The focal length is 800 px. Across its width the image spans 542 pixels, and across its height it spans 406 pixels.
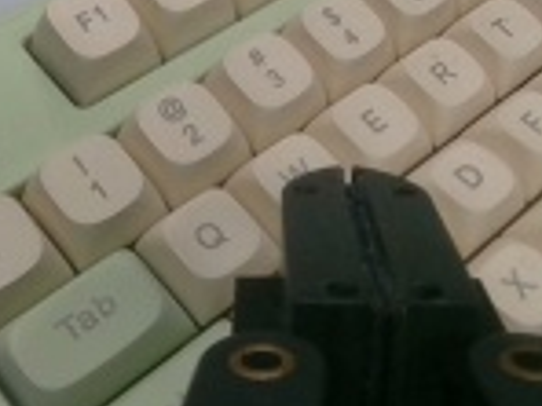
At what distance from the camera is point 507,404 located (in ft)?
0.20

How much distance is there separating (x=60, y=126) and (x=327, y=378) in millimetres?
86

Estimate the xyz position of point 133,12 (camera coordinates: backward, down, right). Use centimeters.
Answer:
(-14.7, -3.5, -2.6)

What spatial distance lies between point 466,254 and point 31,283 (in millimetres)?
70

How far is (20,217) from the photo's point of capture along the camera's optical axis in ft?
0.39

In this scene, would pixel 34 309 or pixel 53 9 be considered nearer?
pixel 34 309

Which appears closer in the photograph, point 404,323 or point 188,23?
point 404,323

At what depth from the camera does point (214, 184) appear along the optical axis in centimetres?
13.5

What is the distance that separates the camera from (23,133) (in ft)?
0.45

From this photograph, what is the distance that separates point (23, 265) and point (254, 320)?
0.05 metres

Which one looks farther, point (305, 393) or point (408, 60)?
point (408, 60)

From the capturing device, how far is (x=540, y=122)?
5.69 inches

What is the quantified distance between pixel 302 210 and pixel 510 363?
0.03 m

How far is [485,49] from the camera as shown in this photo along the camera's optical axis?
0.15 meters

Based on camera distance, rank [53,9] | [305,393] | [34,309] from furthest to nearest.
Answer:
[53,9] > [34,309] > [305,393]

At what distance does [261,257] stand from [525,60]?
69 mm

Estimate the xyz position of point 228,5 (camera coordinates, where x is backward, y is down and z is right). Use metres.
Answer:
(-0.152, -0.038, -0.008)

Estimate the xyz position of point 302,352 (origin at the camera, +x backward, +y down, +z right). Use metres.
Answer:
(-0.070, 0.013, 0.003)

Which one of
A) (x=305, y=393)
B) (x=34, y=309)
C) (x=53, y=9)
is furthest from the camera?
(x=53, y=9)

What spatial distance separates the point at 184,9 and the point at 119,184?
0.127 ft

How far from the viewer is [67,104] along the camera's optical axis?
14.1 centimetres

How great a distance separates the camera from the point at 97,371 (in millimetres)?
112

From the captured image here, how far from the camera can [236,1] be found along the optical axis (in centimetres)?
15.5
